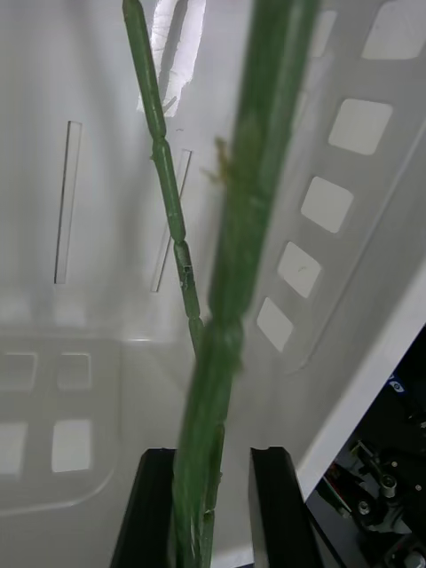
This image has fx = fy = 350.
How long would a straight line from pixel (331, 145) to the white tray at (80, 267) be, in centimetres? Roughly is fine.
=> approx. 12 centimetres
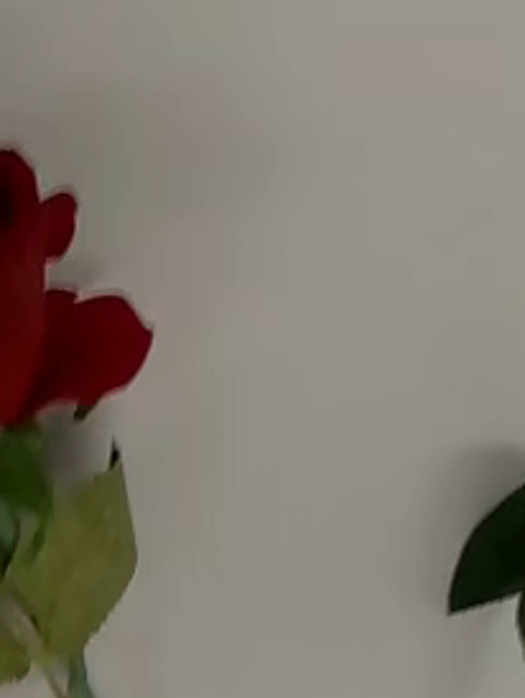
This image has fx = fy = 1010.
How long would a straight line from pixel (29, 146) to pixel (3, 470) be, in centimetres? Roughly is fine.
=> approx. 8 centimetres
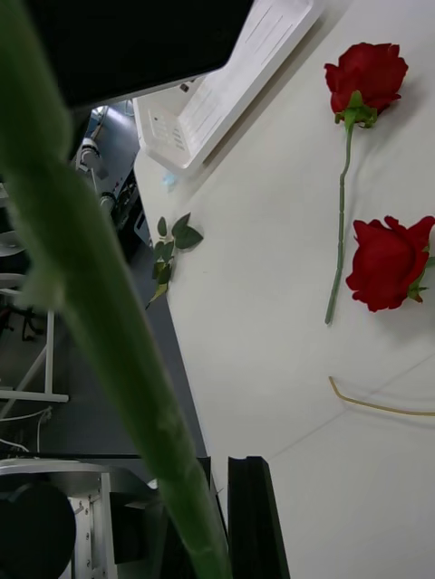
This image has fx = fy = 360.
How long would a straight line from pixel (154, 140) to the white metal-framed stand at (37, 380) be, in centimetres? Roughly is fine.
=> approx. 307 centimetres
